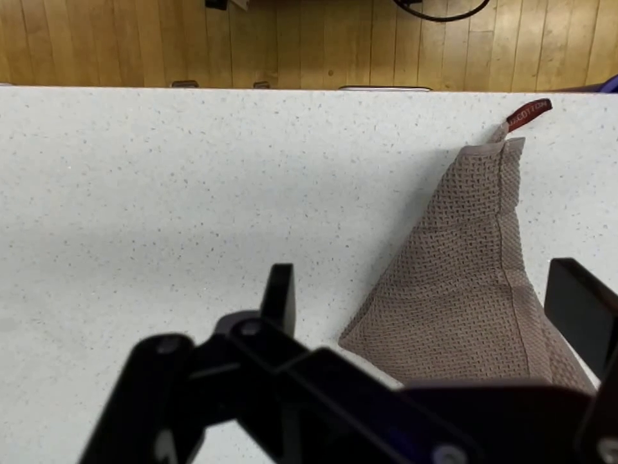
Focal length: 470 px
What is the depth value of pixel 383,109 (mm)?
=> 361 mm
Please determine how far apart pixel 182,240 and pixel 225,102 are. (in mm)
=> 126 mm
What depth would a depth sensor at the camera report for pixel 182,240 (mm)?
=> 415 mm
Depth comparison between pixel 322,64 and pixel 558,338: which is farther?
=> Pixel 322,64
